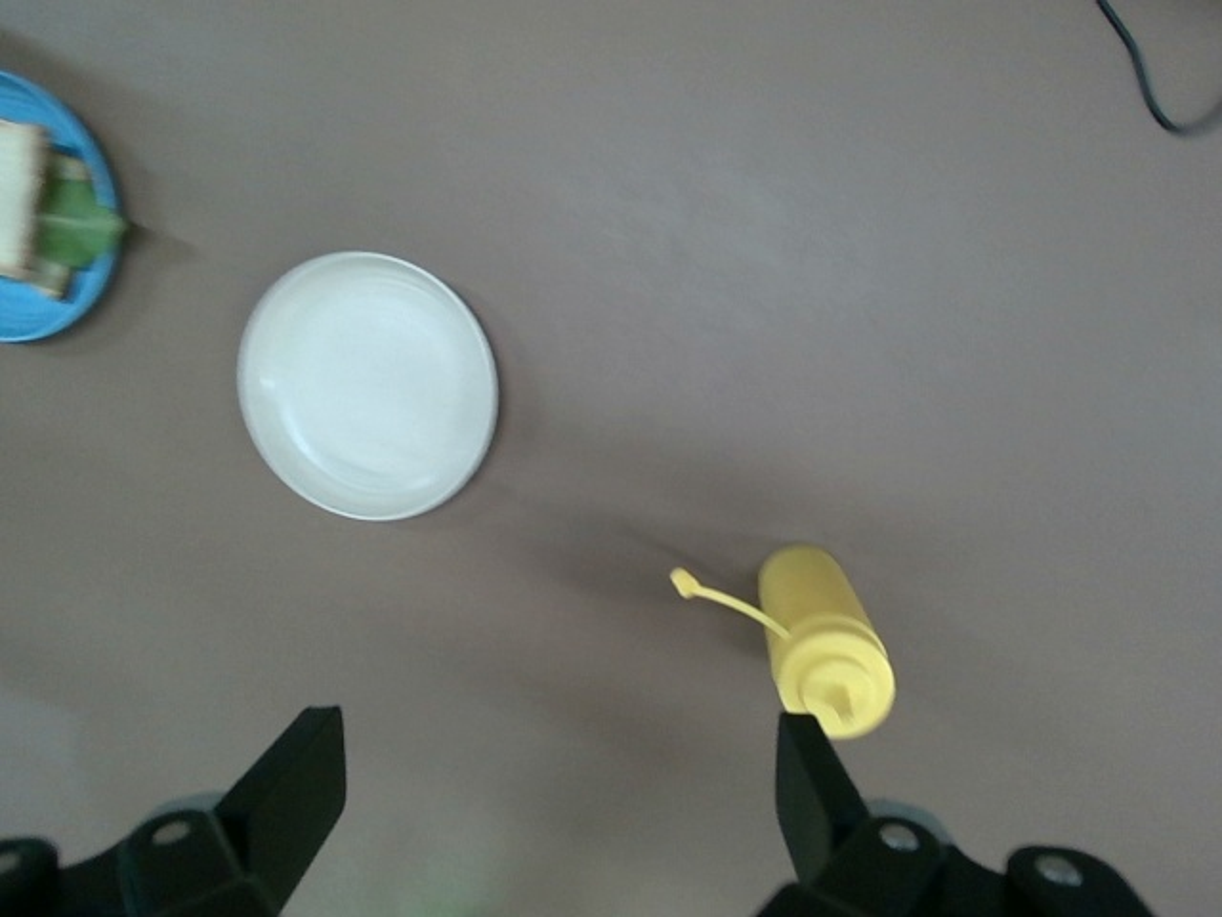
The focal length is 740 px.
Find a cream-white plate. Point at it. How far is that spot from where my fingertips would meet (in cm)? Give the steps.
Where the fingertips would meet: pixel (566, 730), depth ~ 16.4 cm
Cream-white plate: pixel (367, 371), depth ~ 56.7 cm
Ahead = object depth - fingertip depth = 56.7 - 16.4 = 40.3 cm
Right of the fingertips ~ -18.0 cm
Down from the fingertips ~ -12.9 cm
Straight-line distance = sqrt(ahead**2 + right**2 + down**2) = sqrt(40.3**2 + (-18.0)**2 + (-12.9)**2) = 46.0 cm
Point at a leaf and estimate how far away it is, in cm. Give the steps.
Location: (79, 230)
Edge pixels: (40, 213), (119, 237)
Size in pixels = sqrt((119 - 40)**2 + (237 - 213)**2) = 83 px
Physical size ~ 6.1 cm
Depth = focal length * physical size / size in pixels = 740 * 6.1 / 83 = 54.4 cm
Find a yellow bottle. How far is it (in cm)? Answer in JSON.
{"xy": [833, 677], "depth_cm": 38.9}
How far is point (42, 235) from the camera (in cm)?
55.9
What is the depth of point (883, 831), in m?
0.11
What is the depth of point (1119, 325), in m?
0.50
